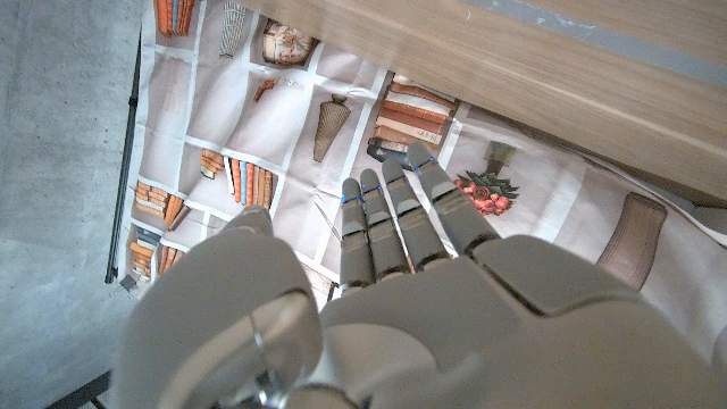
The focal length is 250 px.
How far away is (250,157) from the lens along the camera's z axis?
608 mm

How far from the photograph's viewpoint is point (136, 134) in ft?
2.547

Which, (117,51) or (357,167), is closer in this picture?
(357,167)

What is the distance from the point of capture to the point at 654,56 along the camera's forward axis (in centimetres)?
18.1

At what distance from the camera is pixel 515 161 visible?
1.333 ft

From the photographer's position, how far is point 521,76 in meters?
0.288

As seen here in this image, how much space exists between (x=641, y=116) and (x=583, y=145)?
0.139m

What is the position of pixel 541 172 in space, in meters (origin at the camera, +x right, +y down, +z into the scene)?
(0.285, -0.056, 0.392)

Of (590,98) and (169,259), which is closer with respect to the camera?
(590,98)

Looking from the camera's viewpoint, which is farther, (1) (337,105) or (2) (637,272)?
(1) (337,105)

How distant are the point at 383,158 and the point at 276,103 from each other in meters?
0.276

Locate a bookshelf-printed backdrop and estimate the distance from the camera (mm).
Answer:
(227, 125), 628 mm

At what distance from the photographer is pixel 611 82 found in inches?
8.96

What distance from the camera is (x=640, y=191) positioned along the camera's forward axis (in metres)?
0.362

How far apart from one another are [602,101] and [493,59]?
114mm

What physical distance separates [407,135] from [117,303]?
53.95 inches

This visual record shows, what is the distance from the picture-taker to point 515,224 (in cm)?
40.7

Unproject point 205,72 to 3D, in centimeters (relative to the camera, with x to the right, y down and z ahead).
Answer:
(-39.4, -32.9, 65.1)
